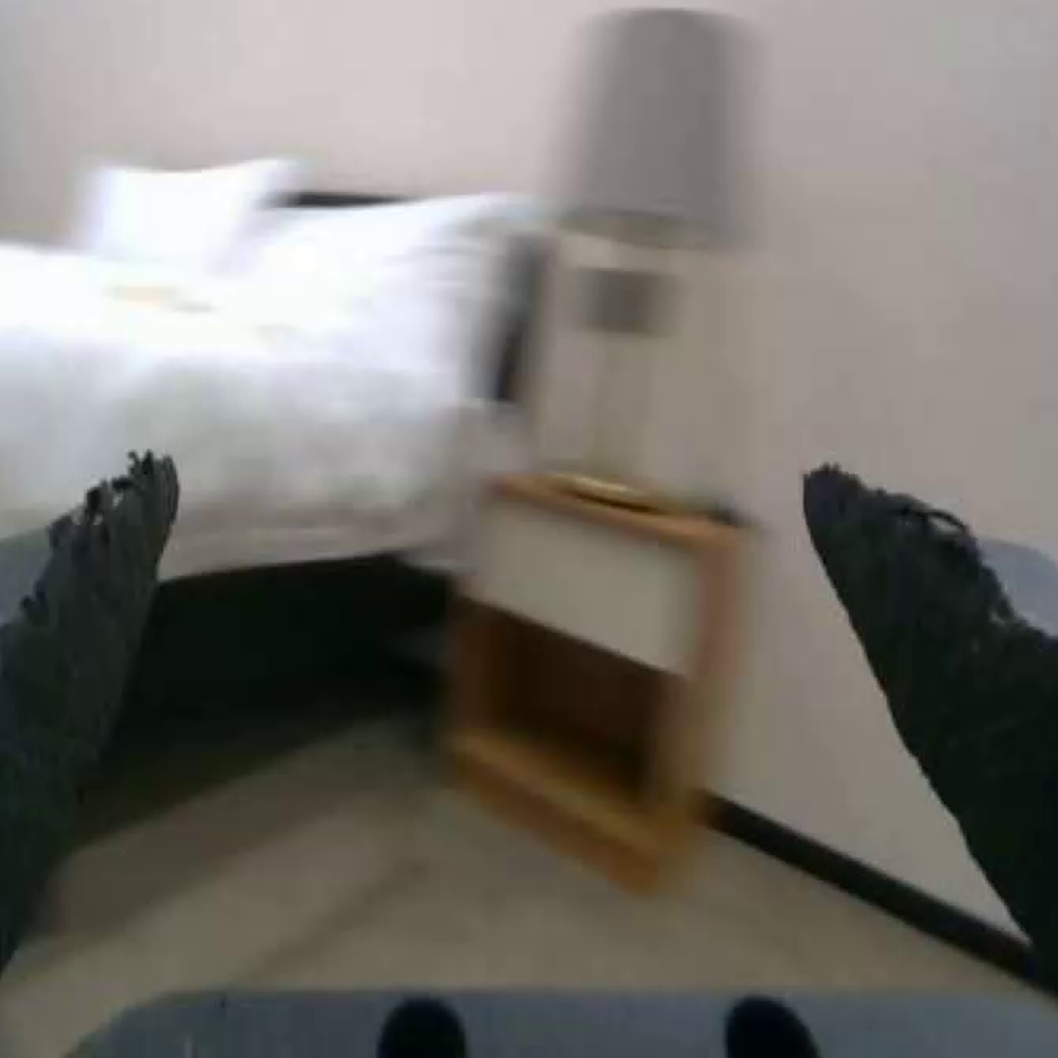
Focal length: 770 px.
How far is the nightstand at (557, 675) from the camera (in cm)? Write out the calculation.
Real span ≈ 46.1 cm
Edge pixels: (454, 655), (714, 707)
Apparent span = √((714 - 454)² + (707 - 655)²) = 265 px
Depth = focal length · real span / apparent span = 770 · 46.1 / 265 = 134.0 cm
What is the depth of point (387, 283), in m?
1.535
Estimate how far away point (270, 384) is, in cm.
109.5
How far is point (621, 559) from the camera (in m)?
1.212
